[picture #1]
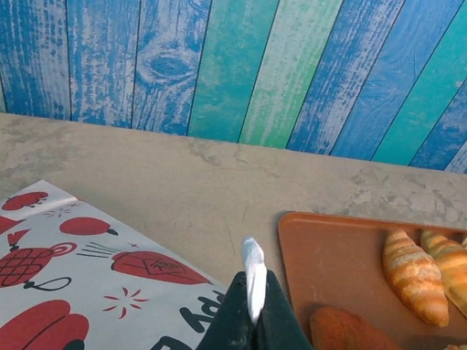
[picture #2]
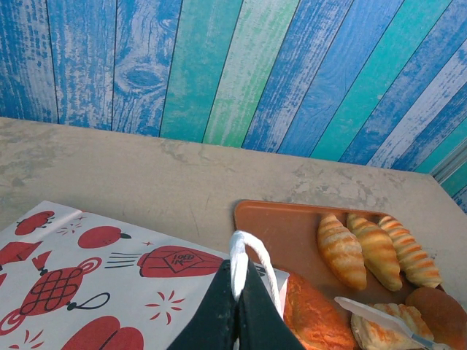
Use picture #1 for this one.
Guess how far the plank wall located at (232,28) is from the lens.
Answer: About 0.53 meters.
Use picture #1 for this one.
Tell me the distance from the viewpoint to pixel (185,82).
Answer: Close to 0.58 meters.
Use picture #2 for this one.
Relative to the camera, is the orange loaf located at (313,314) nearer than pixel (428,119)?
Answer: Yep.
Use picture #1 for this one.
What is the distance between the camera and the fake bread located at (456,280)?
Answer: 0.47 meters, roughly.
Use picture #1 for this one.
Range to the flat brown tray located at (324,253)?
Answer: 0.49 meters.
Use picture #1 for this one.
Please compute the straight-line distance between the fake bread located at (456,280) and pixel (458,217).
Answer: Close to 0.20 meters.
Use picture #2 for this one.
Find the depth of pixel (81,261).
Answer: It's about 0.25 meters away.
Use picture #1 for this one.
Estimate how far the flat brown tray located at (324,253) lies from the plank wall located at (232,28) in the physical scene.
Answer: About 0.35 meters, straight-line.
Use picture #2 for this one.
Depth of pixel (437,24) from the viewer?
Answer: About 0.55 meters.
